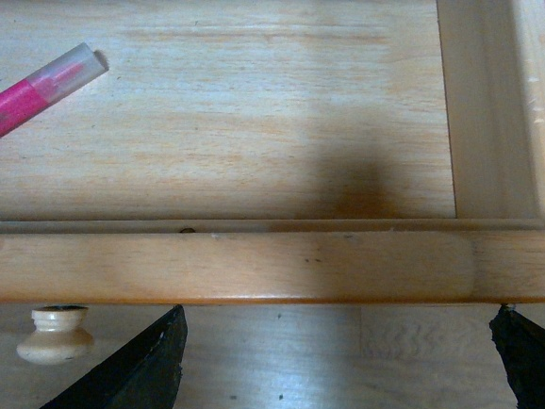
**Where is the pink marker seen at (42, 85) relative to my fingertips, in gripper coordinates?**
left by 15.0cm; up by 3.7cm; forward by 13.9cm

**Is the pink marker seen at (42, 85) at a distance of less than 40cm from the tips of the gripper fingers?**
yes

